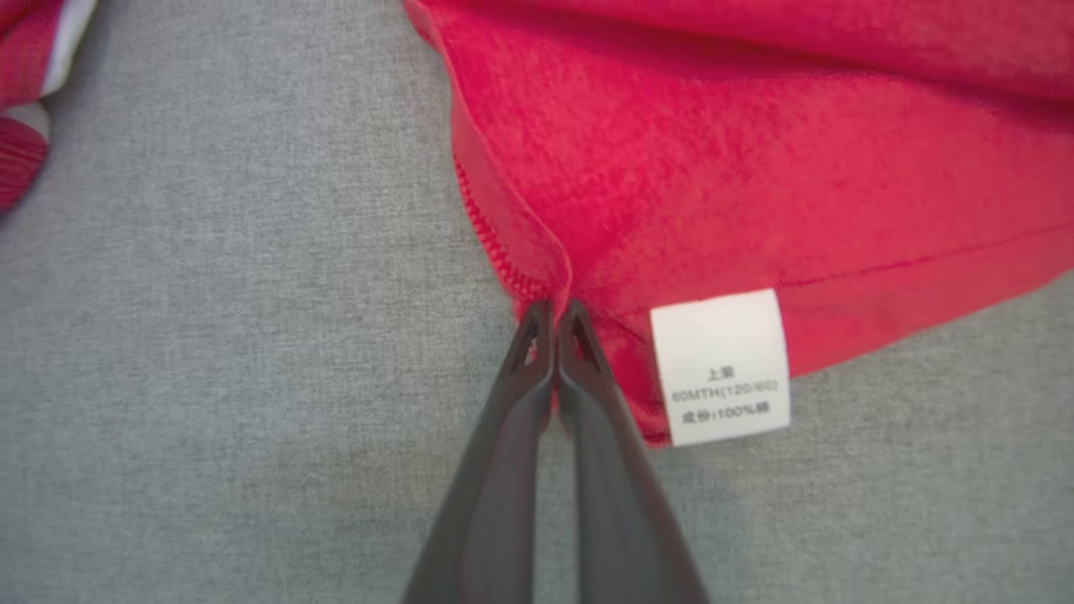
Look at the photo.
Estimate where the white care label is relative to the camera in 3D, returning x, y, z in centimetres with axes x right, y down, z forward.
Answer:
[3.8, 1.0, 8.6]
